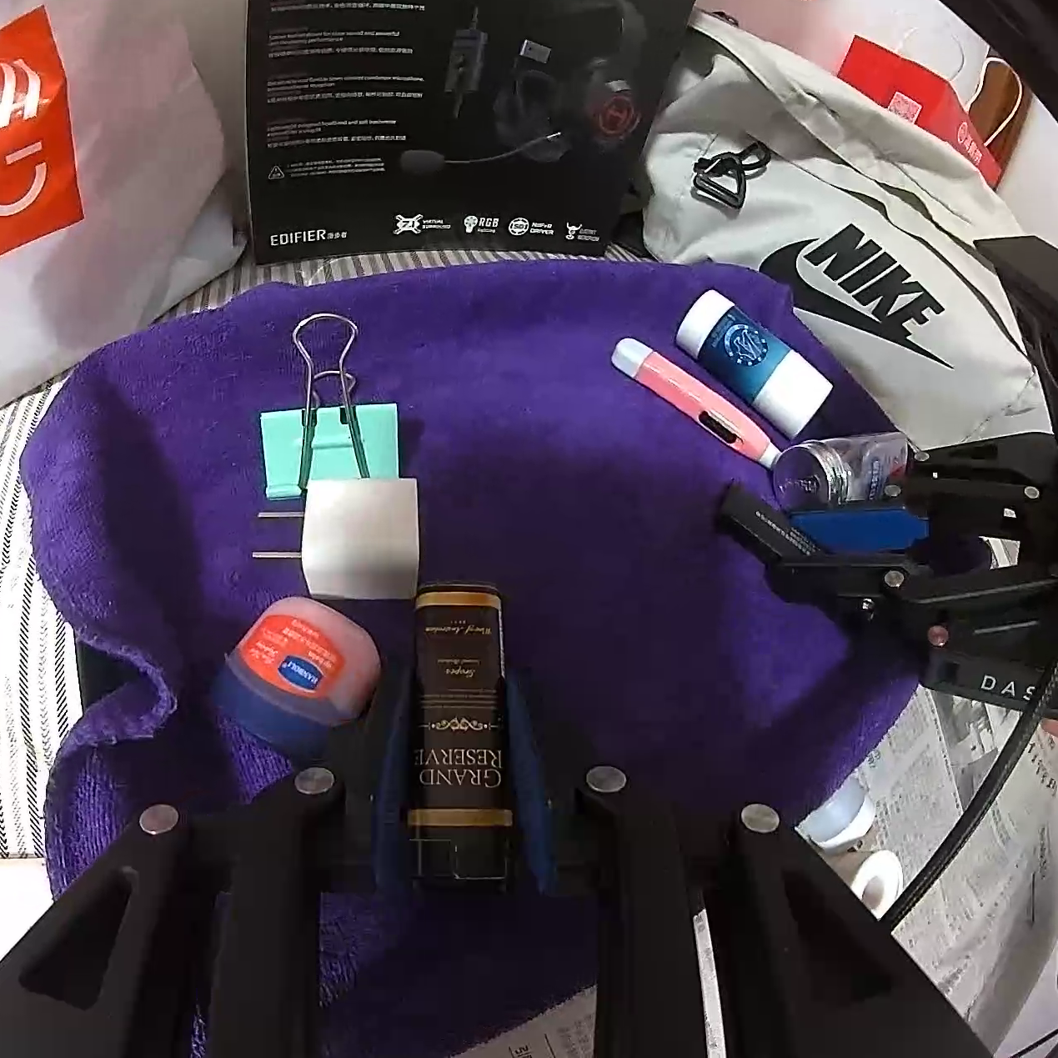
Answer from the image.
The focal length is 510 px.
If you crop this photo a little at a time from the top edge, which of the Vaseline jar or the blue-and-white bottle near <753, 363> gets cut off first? the blue-and-white bottle
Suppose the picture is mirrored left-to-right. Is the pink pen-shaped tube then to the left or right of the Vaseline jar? left
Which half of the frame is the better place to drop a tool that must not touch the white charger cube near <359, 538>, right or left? right
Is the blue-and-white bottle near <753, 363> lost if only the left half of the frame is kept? yes
